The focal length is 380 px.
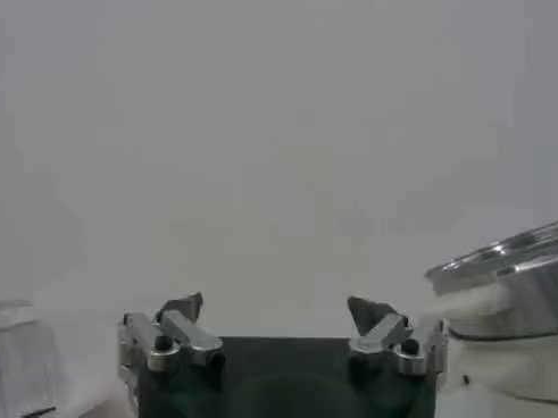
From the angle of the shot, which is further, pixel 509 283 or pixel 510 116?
pixel 510 116

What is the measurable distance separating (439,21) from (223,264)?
0.68m

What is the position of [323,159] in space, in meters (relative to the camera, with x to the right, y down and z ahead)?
(0.084, -0.095, 0.723)

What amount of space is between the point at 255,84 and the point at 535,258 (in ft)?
1.82

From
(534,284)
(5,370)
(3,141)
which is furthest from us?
(3,141)

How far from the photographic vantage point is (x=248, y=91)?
72.5 centimetres

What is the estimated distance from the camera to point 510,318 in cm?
35.4

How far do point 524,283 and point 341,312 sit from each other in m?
0.38

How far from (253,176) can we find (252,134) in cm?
8.2

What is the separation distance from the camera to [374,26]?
0.79 metres

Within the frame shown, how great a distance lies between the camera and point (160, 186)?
0.69 metres

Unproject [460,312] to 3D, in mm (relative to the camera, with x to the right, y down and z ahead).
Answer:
(175, 100, 371)

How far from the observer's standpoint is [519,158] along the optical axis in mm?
786

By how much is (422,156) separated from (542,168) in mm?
254

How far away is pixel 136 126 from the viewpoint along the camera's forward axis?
0.71 metres

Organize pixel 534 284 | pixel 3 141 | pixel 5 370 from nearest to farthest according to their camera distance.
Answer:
1. pixel 534 284
2. pixel 5 370
3. pixel 3 141

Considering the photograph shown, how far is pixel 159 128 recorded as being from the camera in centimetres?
70.7

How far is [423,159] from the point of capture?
75.8cm

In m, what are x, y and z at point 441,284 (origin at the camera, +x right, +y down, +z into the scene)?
(0.179, 0.083, 0.423)

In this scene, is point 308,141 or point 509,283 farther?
point 308,141

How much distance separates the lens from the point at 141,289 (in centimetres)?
67.2

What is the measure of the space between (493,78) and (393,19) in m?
0.24
